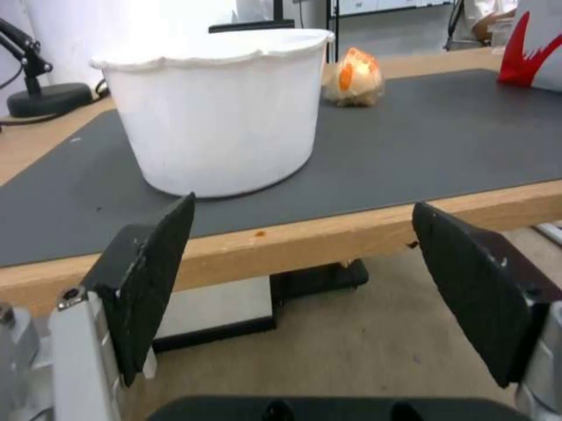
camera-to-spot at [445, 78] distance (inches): 22
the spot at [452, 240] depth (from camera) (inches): 4
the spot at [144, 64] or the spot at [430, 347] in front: spot at [144, 64]
